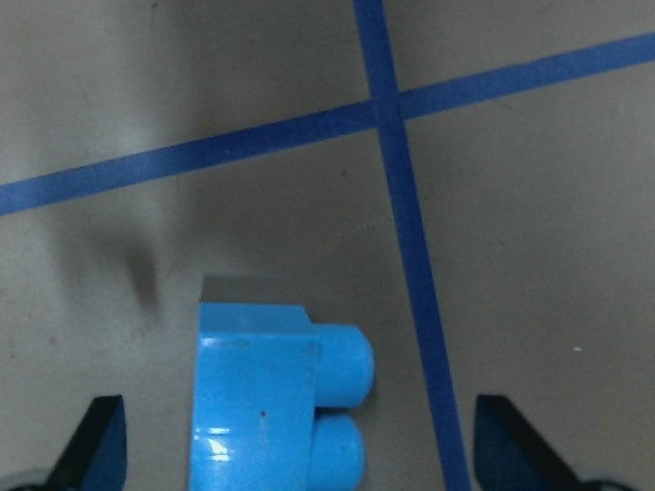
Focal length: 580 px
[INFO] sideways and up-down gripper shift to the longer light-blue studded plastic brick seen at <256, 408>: 1.3 cm left, 0.4 cm down
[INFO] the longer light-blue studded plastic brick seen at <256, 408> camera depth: 16.7 cm
